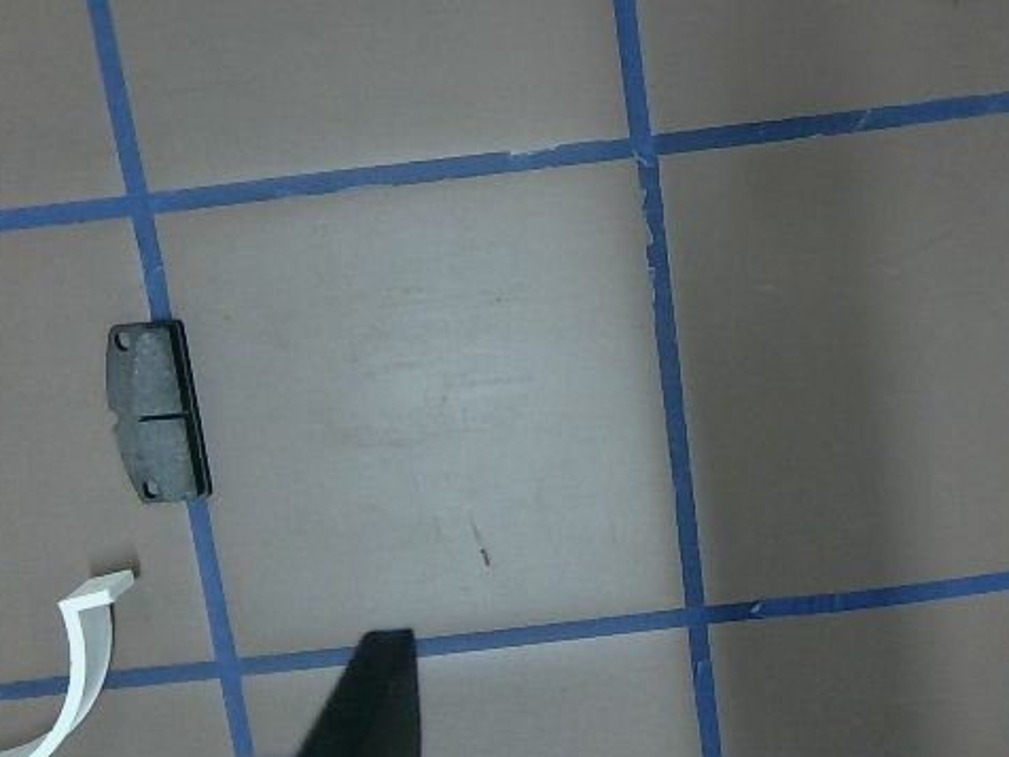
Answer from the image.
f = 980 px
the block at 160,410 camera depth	0.472m
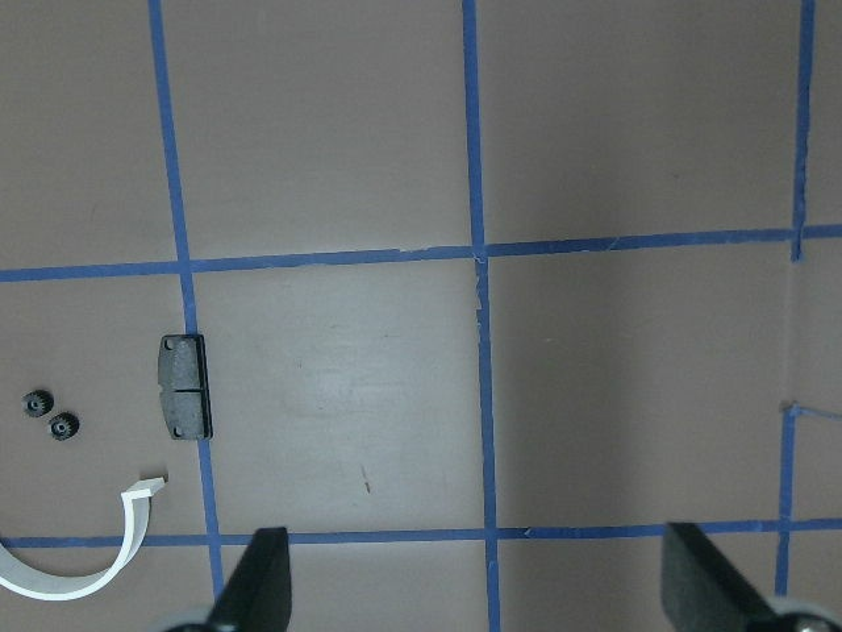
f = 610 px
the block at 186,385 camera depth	0.503m
